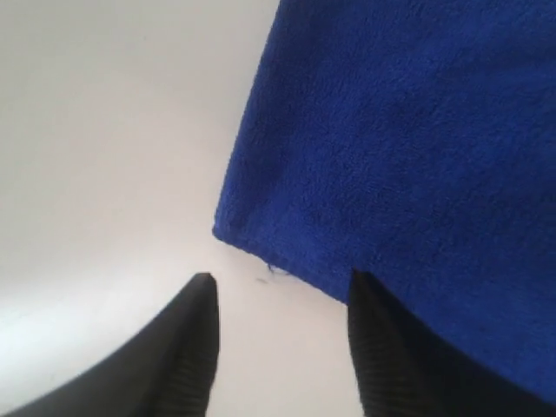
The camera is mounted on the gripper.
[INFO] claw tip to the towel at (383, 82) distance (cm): 8.5
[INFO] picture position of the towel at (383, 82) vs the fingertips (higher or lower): higher
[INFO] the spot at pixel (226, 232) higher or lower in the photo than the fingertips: higher
